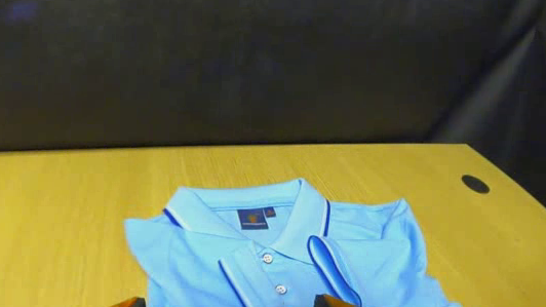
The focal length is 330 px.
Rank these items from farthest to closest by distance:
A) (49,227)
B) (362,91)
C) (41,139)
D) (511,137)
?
(511,137) → (362,91) → (41,139) → (49,227)

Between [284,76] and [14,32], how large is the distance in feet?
1.06

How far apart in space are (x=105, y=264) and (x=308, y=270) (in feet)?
0.53

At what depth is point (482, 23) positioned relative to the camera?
41.4 cm

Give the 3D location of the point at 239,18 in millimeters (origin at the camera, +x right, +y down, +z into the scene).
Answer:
(-33, -168, 331)

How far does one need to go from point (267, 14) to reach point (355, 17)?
0.374 ft

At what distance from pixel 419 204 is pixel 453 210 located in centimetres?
5.3

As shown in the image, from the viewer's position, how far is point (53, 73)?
29.6 cm

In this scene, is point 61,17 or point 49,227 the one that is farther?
point 61,17

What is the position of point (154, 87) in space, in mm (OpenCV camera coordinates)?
(-134, -87, 352)

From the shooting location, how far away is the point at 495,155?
59.4cm

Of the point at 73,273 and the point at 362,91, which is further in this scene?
the point at 362,91

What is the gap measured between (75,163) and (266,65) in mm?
259

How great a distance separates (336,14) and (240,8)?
11.7 centimetres

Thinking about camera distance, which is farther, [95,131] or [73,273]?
[95,131]

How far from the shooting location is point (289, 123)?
44.2 centimetres

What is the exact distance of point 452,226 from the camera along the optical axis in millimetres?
335

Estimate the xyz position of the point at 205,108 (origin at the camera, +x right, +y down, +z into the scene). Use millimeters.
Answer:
(-81, -63, 390)

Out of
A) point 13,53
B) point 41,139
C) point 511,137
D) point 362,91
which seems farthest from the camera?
point 511,137

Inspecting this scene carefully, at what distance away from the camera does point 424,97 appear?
468 millimetres

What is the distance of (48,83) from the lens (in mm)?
300

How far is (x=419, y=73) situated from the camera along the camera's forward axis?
43.8 centimetres

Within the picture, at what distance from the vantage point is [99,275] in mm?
203
